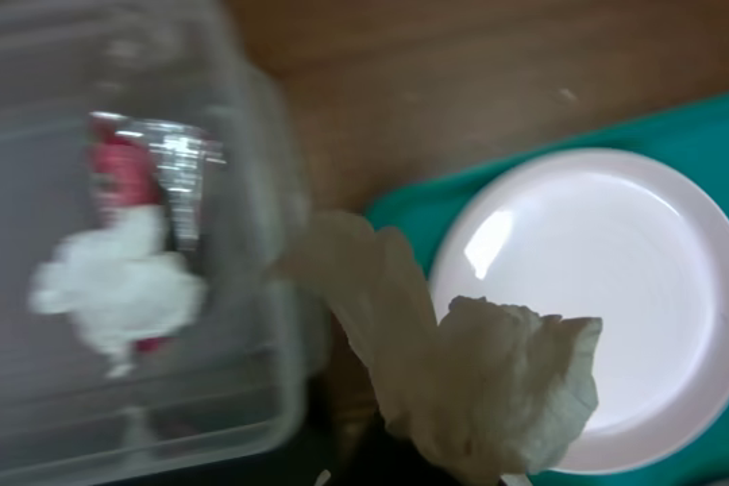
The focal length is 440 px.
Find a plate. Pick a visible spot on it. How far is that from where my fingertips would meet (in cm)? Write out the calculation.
Where the fingertips would meet: at (414, 399), depth ~ 9.5 cm
Plate: at (593, 236), depth ~ 26.2 cm
Ahead = object depth - fingertip depth = 26.2 - 9.5 = 16.7 cm
Right of the fingertips ~ 10.5 cm
Down from the fingertips ~ -3.8 cm
Total distance = sqrt(ahead**2 + right**2 + down**2) = sqrt(16.7**2 + 10.5**2 + (-3.8)**2) = 20.1 cm
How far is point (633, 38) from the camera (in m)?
0.262
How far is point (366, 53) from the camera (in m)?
0.262
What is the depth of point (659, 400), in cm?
26.7
